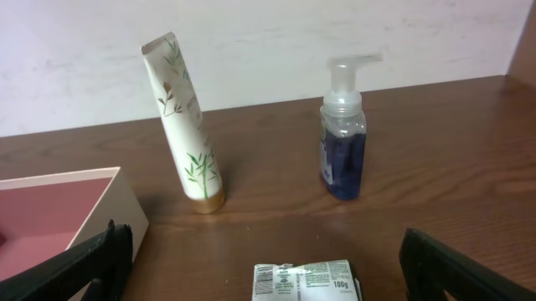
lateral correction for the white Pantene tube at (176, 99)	Left
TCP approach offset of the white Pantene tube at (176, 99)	193 millimetres
